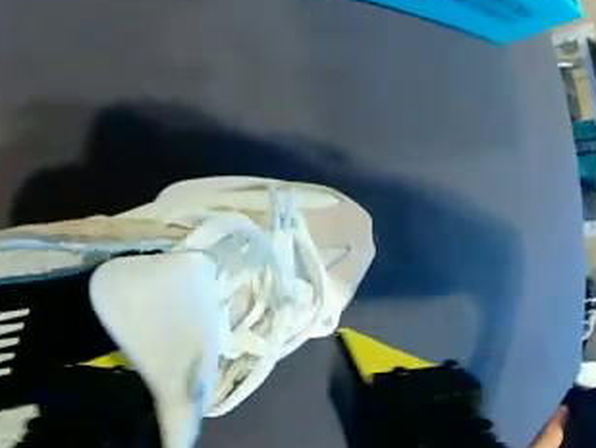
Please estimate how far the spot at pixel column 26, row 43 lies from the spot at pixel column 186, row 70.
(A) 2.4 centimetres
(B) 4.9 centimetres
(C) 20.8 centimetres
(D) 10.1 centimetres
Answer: (D)
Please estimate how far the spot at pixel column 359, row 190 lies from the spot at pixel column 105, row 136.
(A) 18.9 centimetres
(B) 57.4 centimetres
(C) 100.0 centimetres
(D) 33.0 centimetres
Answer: (A)
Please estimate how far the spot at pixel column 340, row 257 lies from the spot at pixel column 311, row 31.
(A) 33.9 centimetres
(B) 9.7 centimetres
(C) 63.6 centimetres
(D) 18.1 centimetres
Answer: (D)
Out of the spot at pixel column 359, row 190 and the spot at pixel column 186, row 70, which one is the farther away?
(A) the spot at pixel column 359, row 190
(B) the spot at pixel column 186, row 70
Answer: (A)
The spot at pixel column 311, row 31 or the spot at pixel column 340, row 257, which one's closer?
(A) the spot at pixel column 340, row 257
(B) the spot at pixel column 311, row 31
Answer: (A)
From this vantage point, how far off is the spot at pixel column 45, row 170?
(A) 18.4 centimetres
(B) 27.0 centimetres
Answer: (A)
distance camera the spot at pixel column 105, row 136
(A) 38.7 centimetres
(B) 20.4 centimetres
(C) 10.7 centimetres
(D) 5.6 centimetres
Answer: (B)
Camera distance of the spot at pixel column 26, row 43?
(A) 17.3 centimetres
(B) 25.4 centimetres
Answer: (A)
